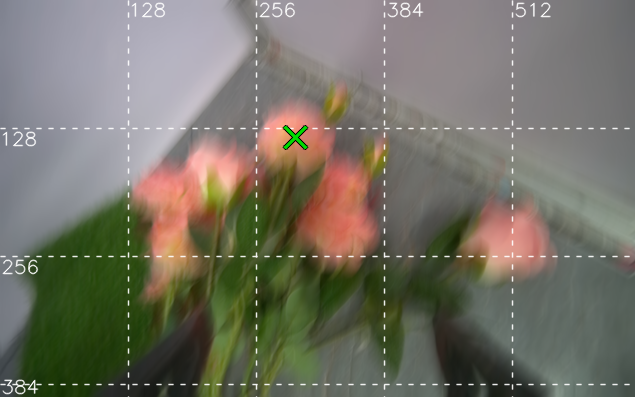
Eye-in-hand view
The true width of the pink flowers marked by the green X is 6.6 centimetres.
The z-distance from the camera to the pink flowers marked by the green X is 19.0 centimetres.
